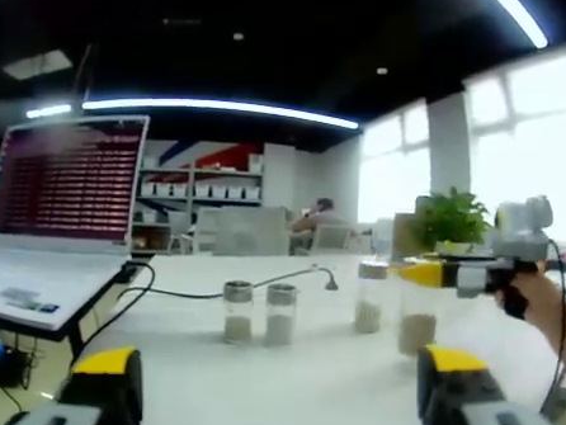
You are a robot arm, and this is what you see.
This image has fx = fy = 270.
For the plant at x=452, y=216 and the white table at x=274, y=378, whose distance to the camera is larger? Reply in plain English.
That would be the plant.

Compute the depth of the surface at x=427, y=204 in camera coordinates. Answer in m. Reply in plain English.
That's 1.094 m.

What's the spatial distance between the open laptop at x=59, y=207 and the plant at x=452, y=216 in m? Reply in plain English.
That's roughly 1.255 m.

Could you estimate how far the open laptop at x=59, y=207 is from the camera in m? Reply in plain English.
I'd estimate 0.330 m.

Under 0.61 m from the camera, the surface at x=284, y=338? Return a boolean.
true

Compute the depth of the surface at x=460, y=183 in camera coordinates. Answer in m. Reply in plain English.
Around 2.511 m.

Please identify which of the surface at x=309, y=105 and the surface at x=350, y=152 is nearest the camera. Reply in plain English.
The surface at x=309, y=105.

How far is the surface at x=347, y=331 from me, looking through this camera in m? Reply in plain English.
Maybe 0.426 m.

